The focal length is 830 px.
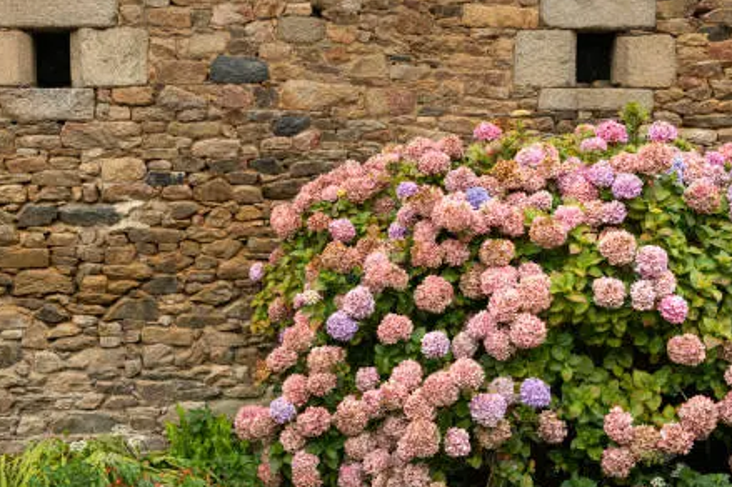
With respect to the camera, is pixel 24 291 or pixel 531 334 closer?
pixel 531 334

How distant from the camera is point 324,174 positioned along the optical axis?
4.85 m

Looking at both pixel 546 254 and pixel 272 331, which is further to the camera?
pixel 272 331

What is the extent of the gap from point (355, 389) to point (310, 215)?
1123mm

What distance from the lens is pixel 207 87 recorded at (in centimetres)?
483

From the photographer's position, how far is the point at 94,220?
15.8 feet

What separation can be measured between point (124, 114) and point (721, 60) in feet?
11.7

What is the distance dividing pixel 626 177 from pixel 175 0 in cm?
275

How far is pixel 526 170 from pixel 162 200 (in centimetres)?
217

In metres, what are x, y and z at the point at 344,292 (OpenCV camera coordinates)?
(-0.10, 0.23, 3.84)

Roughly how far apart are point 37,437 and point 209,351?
1.11 m

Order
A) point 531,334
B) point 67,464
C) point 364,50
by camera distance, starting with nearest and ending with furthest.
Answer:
1. point 531,334
2. point 67,464
3. point 364,50

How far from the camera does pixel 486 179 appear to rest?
12.6 feet

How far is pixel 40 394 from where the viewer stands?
4810 mm

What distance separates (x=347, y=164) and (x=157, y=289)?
1.37 metres

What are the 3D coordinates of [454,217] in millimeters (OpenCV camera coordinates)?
(381, -111, 3589)

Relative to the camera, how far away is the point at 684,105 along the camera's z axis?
5.09 m

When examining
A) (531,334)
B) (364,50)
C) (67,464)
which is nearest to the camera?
(531,334)

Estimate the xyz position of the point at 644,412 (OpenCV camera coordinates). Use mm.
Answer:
(1157, 704, 3458)

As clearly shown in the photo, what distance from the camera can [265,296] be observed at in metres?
4.55

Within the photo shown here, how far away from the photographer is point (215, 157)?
486 cm

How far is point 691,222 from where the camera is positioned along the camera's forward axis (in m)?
3.68
